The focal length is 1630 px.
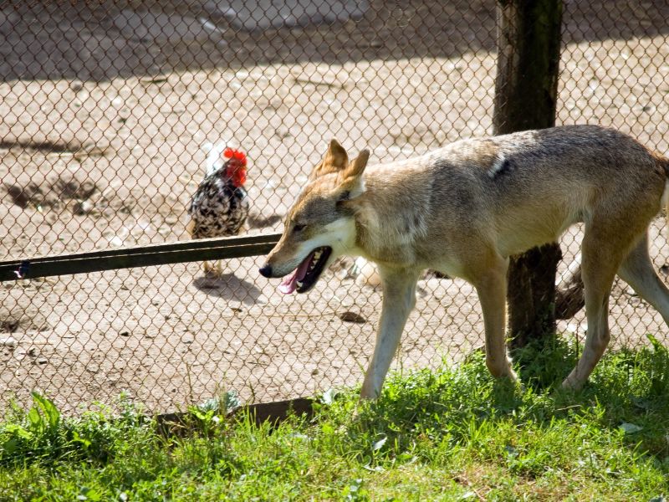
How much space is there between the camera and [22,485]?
8.25 m

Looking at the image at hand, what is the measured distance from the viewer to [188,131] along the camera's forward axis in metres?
18.6

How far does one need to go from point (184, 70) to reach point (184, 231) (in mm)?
5085

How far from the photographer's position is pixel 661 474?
823 cm

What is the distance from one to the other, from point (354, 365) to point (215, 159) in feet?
12.7

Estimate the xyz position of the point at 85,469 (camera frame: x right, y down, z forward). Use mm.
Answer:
(-1293, 1136, 8453)

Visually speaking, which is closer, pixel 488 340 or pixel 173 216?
pixel 488 340

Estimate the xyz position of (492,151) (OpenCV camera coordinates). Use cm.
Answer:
(99, -62, 1020)

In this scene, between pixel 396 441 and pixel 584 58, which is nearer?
pixel 396 441

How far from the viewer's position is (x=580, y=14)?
979 inches

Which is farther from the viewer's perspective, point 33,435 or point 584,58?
point 584,58

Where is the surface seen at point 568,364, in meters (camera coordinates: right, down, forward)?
(1.60, 0.78, 11.16)

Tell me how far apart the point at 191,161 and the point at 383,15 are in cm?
794

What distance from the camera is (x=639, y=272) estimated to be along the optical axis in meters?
10.8

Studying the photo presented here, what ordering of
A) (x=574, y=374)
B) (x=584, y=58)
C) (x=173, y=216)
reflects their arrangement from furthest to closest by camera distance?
(x=584, y=58), (x=173, y=216), (x=574, y=374)

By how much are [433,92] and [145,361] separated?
9184 mm

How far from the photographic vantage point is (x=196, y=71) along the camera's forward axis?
20.7 meters

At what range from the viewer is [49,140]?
17781 mm

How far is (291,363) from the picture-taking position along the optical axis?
1239 cm

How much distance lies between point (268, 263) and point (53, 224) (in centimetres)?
655

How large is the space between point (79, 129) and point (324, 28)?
7480 mm

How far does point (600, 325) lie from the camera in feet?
34.0

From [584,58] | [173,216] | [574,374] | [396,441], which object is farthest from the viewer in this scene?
[584,58]
